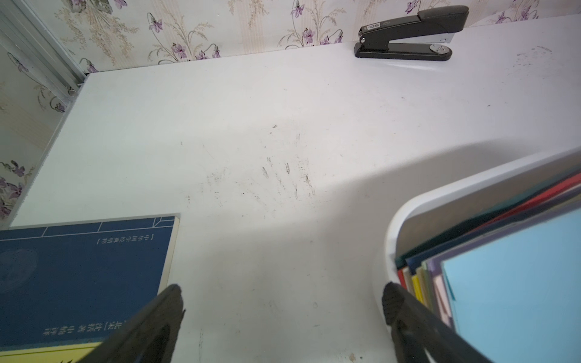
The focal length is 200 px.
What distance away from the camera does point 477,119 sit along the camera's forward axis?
25.9 centimetres

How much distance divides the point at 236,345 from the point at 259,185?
0.417 feet

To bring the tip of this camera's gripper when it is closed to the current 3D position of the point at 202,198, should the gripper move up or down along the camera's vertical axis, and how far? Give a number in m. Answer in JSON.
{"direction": "up", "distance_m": 0.032}

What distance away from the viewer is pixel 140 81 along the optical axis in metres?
0.326

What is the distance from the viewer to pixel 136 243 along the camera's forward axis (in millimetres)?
180

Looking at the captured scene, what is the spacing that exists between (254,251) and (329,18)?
15.71 inches

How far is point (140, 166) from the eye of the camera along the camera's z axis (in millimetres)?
233

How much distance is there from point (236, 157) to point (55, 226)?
0.177 metres

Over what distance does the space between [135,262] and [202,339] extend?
3.23 inches

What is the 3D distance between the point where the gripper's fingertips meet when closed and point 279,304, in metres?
0.076

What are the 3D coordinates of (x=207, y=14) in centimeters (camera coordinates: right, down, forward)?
(-12.8, -24.6, 32.6)

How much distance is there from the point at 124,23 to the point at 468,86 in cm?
52.2

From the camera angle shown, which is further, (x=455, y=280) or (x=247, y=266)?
(x=247, y=266)

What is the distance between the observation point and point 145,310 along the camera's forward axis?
75mm

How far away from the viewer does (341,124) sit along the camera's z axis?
10.24 inches

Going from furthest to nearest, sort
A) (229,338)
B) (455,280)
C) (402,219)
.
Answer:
(229,338), (402,219), (455,280)

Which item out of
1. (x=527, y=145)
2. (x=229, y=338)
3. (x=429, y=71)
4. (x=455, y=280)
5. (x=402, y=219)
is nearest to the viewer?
(x=455, y=280)

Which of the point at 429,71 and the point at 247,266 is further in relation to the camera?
the point at 429,71

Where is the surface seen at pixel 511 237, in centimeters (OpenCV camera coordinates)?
(10.9, 2.7, 9.9)

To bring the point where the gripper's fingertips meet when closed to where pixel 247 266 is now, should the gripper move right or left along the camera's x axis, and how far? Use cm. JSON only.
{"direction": "left", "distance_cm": 3.4}

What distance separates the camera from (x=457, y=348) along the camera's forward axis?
2.38 inches

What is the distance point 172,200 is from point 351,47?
14.45 inches

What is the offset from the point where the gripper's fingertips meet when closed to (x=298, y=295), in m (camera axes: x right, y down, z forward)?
(0.009, 0.037, 0.067)

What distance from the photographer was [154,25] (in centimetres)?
32.3

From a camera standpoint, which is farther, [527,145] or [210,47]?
[210,47]

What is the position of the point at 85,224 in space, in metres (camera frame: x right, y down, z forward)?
(-0.190, 0.040, 0.191)

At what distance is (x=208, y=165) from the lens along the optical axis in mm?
232
